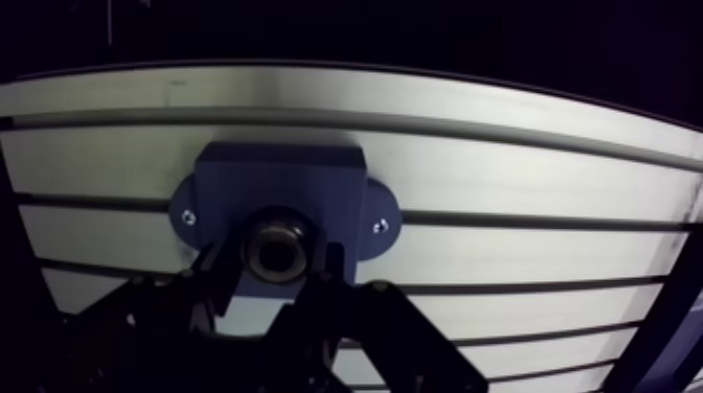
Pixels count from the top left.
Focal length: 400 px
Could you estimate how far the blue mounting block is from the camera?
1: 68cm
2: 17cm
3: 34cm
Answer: 2
